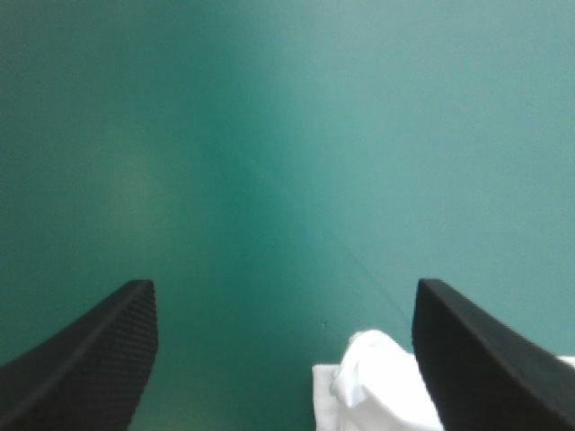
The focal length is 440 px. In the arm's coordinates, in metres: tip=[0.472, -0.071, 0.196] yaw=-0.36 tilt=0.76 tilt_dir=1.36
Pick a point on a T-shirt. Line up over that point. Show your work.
T-shirt: at (373, 382)
Spot straight below the gripper: (321, 339)
Offset right in the image: about 0.024 m
Offset up in the image: about -0.020 m
Image right, in the arm's axes = (cos(yaw), sin(yaw)) = (cos(-0.36), sin(-0.36)) = (0.936, -0.352)
Image up, in the arm's axes = (-sin(yaw), cos(yaw)) = (0.352, 0.936)
Move = offset right * image right + offset up * image up = 0.024 * (0.936, -0.352) + (-0.020) * (0.352, 0.936) = (0.015, -0.027) m
Target = tip + move = (0.472, -0.071) + (0.015, -0.027) = (0.487, -0.098) m
Length of the move = sqrt(0.015^2 + (-0.027)^2) = 0.031 m
Already lined up (within 0.02 m)? 0.031 >= 0.02, so no
